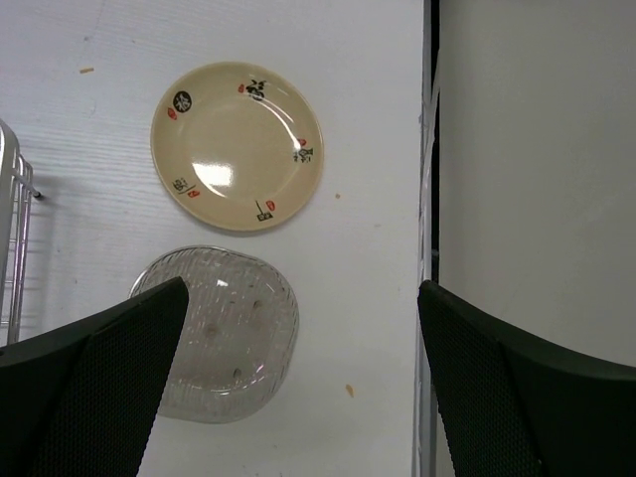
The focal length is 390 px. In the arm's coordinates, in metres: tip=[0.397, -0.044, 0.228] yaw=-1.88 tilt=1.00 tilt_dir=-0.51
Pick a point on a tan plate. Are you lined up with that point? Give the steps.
Tan plate: pixel (237, 139)
Spot straight below the gripper: (240, 280)
Offset right in the image ≈ -0.008 m
Offset up in the image ≈ 0.131 m
Image right, in the arm's axes = (cos(yaw), sin(yaw)) = (cos(-1.88), sin(-1.88)) = (-0.304, -0.953)
Image up, in the arm's axes = (-sin(yaw), cos(yaw)) = (0.953, -0.304)
Move = offset right × image right + offset up × image up = -0.008 × (-0.304, -0.953) + 0.131 × (0.953, -0.304) = (0.127, -0.032) m
Target = tip + move = (0.397, -0.044) + (0.127, -0.032) = (0.524, -0.076) m
Distance to move = √(0.127² + (-0.032)²) = 0.131 m
Lined up (within 0.02 m)? 0.131 ≥ 0.02, so no
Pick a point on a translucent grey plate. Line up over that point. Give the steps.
Translucent grey plate: pixel (235, 350)
Spot straight below the gripper: (240, 280)
Offset right in the image ≈ -0.003 m
Offset up in the image ≈ -0.062 m
Image right, in the arm's axes = (cos(yaw), sin(yaw)) = (cos(-1.88), sin(-1.88)) = (-0.304, -0.953)
Image up, in the arm's axes = (-sin(yaw), cos(yaw)) = (0.953, -0.304)
Move = offset right × image right + offset up × image up = -0.003 × (-0.304, -0.953) + (-0.062) × (0.953, -0.304) = (-0.058, 0.022) m
Target = tip + move = (0.397, -0.044) + (-0.058, 0.022) = (0.339, -0.022) m
Distance to move = √((-0.058)² + 0.022²) = 0.062 m
Lined up to begin with (within 0.02 m)? 0.062 ≥ 0.02, so no
